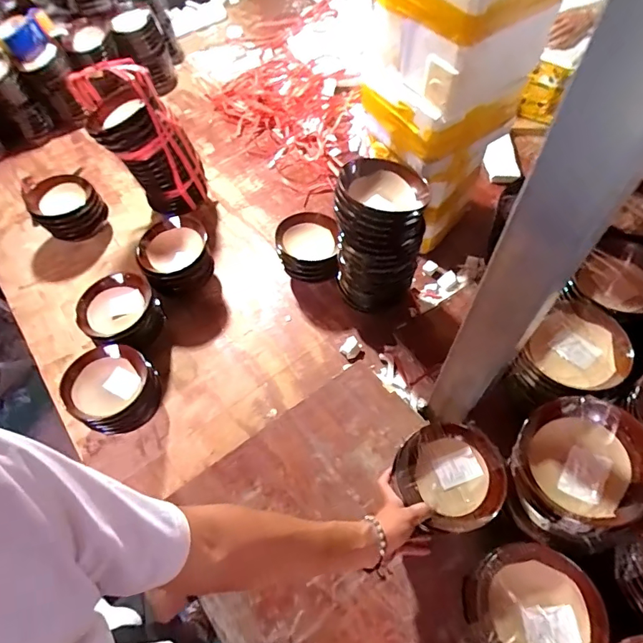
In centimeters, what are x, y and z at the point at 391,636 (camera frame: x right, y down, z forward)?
(11.1, 50.2, 71.6)

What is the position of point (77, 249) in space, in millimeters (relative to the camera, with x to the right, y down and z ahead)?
(-646, -191, 1184)

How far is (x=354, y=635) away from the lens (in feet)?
2.36

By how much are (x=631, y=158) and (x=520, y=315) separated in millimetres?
214

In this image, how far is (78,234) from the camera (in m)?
1.19

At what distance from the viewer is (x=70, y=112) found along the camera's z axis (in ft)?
4.61

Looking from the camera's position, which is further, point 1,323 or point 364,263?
point 1,323

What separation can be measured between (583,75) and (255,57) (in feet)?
5.44

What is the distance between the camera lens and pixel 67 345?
1.07m

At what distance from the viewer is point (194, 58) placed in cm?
165.4

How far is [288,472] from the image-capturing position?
84.1 centimetres

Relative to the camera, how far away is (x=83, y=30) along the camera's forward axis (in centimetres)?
132.7

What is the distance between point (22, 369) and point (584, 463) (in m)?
1.86

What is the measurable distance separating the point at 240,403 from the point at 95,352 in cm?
30.9

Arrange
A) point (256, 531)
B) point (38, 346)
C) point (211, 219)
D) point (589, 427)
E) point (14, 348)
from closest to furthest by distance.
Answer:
point (256, 531) → point (589, 427) → point (38, 346) → point (211, 219) → point (14, 348)

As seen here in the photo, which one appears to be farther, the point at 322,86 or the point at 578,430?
the point at 322,86

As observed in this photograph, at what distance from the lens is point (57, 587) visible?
1.082 ft

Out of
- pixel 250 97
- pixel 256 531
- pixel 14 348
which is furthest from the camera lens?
pixel 14 348

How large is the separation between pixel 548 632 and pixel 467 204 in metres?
0.91

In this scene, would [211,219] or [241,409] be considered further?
[211,219]

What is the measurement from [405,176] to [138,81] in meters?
0.60

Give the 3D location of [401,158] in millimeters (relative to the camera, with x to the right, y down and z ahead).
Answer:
(163, -333, 930)

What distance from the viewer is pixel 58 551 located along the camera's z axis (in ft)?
1.07
